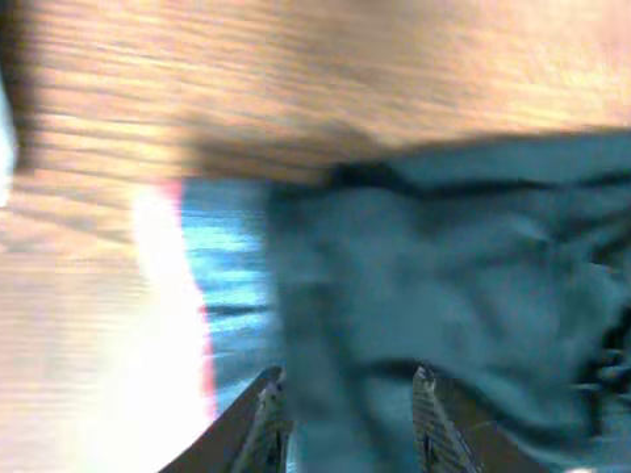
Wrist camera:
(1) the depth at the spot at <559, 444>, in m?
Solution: 0.248
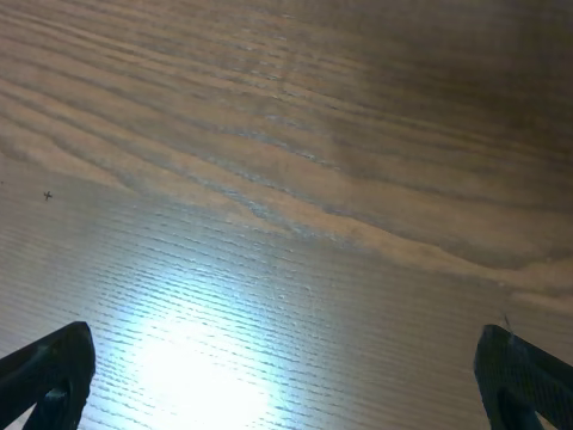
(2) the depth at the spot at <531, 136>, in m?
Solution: 0.226
